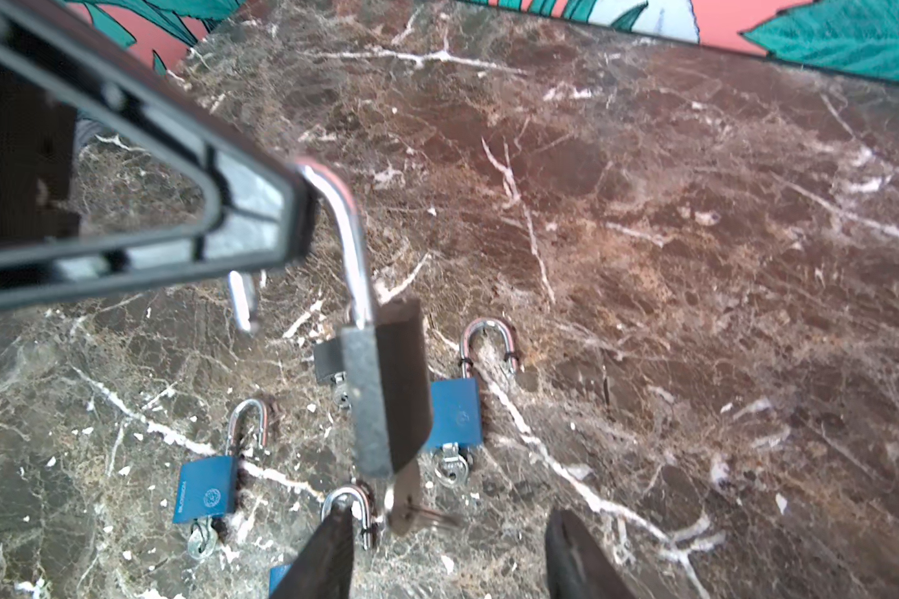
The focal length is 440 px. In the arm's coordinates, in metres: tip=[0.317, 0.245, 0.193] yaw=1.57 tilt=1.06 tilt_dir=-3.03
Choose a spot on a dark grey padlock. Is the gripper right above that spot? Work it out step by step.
Dark grey padlock: at (387, 386)
Where the gripper would land: (506, 568)
Error right in the image ≈ -0.003 m
Error up in the image ≈ 0.020 m
Image right, in the arm's axes = (cos(yaw), sin(yaw)) = (cos(1.57), sin(1.57)) = (0.001, 1.000)
Image up, in the arm's axes = (-sin(yaw), cos(yaw)) = (-1.000, 0.001)
Move = error right × image right + error up × image up = -0.003 × (0.001, 1.000) + 0.020 × (-1.000, 0.001) = (-0.020, -0.003) m
New position = tip + move = (0.317, 0.245) + (-0.020, -0.003) = (0.297, 0.242) m
Length of the move = √((-0.020)² + (-0.003)²) = 0.02022 m
Lined up (within 0.02 m)? 0.02022 ≥ 0.02, so no
